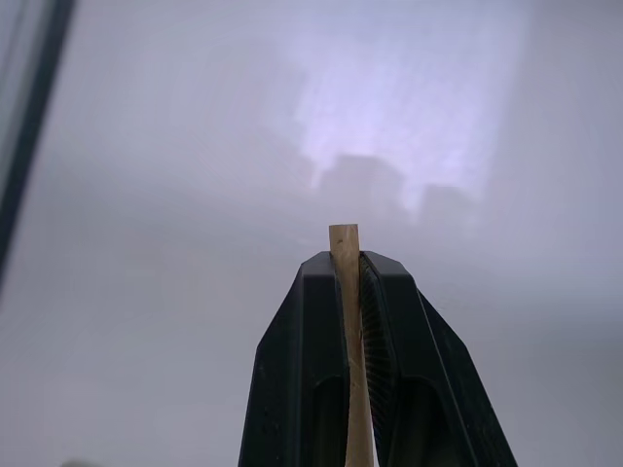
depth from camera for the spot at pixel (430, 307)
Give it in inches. approximately 2.9 inches
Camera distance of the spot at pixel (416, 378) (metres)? approximately 0.061 metres
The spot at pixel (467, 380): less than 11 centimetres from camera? yep
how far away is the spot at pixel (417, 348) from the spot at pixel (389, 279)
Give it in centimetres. approximately 1.6 centimetres
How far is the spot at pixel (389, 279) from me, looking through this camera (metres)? approximately 0.077 metres
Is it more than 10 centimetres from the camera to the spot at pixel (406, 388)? nope
